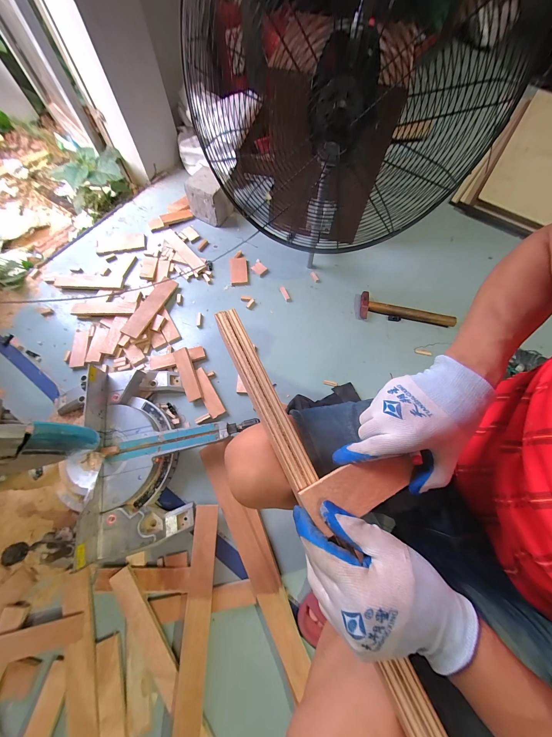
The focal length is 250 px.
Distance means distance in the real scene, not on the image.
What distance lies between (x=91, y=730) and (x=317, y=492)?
838 mm

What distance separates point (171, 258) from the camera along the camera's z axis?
105.8cm

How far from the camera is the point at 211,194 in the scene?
1.004 meters

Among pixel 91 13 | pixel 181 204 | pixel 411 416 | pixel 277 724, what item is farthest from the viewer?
pixel 181 204

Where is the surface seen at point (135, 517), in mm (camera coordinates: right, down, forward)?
(-364, 384, 640)

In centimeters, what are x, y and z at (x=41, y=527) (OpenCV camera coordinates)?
(-66.9, 45.2, 70.6)

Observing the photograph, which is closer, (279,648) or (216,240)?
(279,648)

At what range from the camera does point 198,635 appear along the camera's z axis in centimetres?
60.8

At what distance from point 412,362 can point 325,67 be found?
80.4cm

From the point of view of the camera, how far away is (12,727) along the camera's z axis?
0.553 meters

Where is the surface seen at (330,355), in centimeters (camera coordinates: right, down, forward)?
(20.3, -5.0, 93.0)

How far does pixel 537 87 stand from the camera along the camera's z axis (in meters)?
1.093

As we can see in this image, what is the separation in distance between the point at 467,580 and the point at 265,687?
23.90 inches

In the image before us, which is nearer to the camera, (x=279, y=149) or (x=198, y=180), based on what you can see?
(x=279, y=149)

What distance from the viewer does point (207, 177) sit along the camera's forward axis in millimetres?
1025

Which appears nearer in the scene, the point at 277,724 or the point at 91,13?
the point at 277,724

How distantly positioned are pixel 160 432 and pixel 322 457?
1.778 ft

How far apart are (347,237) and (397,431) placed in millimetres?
1078

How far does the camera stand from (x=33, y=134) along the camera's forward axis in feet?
4.291

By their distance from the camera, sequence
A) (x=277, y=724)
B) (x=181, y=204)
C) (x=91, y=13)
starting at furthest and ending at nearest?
(x=181, y=204)
(x=91, y=13)
(x=277, y=724)

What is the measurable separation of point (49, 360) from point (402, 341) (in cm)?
128.3

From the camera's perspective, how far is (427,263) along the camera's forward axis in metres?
1.039

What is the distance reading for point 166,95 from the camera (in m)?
1.019
